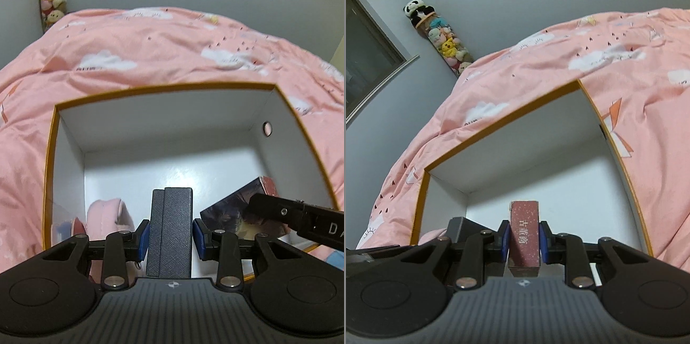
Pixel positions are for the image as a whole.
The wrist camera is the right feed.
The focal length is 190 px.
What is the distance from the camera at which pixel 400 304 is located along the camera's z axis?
0.040 m

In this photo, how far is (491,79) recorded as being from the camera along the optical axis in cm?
53.0

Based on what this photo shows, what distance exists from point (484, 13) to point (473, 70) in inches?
44.13

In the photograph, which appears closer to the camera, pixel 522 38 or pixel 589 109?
pixel 589 109

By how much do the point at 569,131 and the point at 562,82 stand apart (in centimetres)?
22.1

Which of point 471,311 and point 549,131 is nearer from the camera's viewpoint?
point 471,311

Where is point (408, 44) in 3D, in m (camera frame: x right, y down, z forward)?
(-1.112, -1.295, 1.459)

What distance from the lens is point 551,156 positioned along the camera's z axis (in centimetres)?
31.8

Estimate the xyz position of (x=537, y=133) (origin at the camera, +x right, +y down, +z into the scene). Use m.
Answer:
(0.028, -0.054, 0.278)

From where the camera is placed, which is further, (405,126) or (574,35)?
(405,126)

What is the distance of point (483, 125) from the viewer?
49.1 cm

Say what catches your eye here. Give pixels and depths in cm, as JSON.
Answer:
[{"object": "maroon box", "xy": [524, 236], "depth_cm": 12.2}]

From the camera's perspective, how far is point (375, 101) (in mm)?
1199

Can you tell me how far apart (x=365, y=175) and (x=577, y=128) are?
4.722 feet

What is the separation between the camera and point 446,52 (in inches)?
68.47

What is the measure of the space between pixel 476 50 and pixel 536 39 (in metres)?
1.318

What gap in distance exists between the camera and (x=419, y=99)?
5.198 feet

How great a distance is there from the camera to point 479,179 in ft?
1.194
